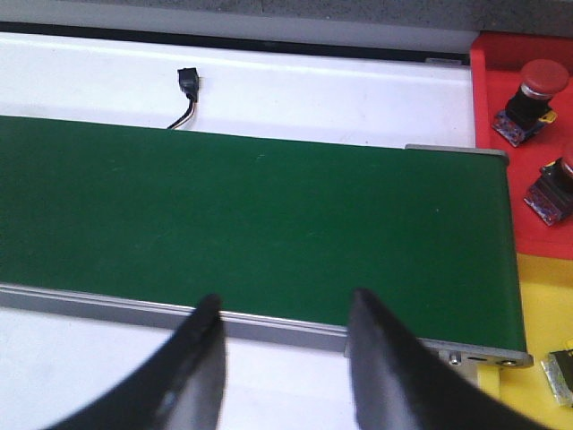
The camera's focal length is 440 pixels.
- the spot at pixel (381, 96) range from camera: 47.5 centimetres.
- depth to the spot at pixel (79, 318): 37.3 centimetres.
- depth of the spot at pixel (436, 233): 31.8 centimetres.
- viewer distance to the spot at pixel (249, 290): 30.4 centimetres.
